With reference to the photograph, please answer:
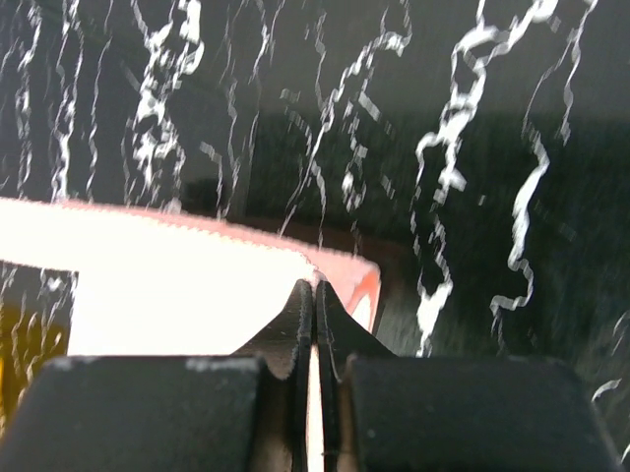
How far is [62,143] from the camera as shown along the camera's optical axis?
0.330 meters

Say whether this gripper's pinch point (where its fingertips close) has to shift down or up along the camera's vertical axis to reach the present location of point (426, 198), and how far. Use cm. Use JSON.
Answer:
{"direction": "up", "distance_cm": 4.2}

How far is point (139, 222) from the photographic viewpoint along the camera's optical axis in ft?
0.622

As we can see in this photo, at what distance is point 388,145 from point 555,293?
11.3 centimetres

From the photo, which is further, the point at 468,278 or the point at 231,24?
the point at 231,24

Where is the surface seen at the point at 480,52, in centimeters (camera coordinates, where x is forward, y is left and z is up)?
(19.4, -8.2, 9.5)

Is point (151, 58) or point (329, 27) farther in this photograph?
point (151, 58)

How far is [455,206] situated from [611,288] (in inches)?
3.09

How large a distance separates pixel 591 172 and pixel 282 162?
16.3 centimetres

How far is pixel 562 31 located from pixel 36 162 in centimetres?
40.6

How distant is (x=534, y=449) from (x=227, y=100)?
26.5cm

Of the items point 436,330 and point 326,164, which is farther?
point 326,164

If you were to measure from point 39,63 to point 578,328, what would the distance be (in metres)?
0.452

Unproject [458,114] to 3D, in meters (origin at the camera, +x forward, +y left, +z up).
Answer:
(0.199, -0.072, 0.065)

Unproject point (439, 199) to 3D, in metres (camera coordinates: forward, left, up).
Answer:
(0.203, -0.064, 0.022)

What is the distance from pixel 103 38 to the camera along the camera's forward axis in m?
0.307

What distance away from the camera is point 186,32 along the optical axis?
0.272 meters

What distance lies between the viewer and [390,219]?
21.4 cm

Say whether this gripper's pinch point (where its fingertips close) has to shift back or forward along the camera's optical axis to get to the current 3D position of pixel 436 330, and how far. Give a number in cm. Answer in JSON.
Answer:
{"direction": "forward", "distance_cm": 5.6}

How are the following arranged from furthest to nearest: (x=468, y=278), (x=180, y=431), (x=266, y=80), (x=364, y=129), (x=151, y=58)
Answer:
1. (x=151, y=58)
2. (x=266, y=80)
3. (x=364, y=129)
4. (x=468, y=278)
5. (x=180, y=431)

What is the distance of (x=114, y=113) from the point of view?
303mm

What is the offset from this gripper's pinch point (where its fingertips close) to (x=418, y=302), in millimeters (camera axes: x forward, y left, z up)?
(59, -56, -14)

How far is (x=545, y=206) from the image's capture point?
18.3 centimetres

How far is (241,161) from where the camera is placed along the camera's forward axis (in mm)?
254

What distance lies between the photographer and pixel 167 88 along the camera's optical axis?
28.0 cm

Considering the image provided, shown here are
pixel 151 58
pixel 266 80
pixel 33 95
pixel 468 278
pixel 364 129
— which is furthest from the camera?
pixel 33 95

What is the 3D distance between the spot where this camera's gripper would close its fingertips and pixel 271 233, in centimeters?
10.4
